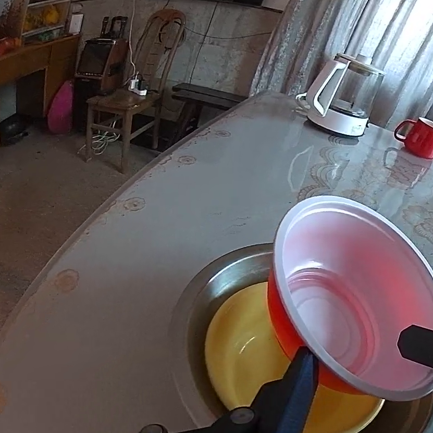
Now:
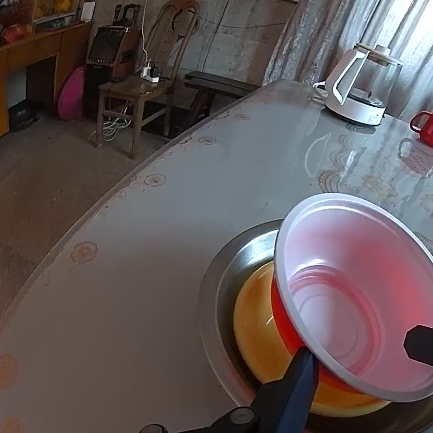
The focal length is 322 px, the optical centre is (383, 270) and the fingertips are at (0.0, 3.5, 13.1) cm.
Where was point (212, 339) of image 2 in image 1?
[183, 370]
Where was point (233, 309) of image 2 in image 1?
[204, 338]
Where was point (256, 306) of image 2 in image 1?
[229, 332]
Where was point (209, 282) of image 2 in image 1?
[181, 311]
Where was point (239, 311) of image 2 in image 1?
[211, 339]
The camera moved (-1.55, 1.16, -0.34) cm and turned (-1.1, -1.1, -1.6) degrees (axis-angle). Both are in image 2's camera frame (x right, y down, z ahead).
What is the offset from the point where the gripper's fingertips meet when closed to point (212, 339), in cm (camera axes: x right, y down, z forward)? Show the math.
In image 1: (183, 370)
Lens distortion: too large to triangulate
Depth: about 13.5 cm
Right of the camera: about -8.1 cm
Down from the camera: about 3.3 cm
From the fingertips = (right, down, depth) - fingertips = (-8.1, 3.3, 13.5) - (0.0, 3.5, 13.1) = (-8.1, -0.2, 0.4) cm
Would the fingertips close on that exact spot? no
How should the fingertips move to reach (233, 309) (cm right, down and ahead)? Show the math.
In image 1: (204, 338)
Lens distortion: too large to triangulate
Depth: about 15.9 cm
Right of the camera: about -8.1 cm
Down from the camera: about 2.1 cm
From the fingertips = (right, down, depth) - fingertips = (-8.1, 2.1, 15.9) - (0.0, 3.5, 13.1) = (-8.1, -1.4, 2.8) cm
Would the fingertips close on that exact spot? no
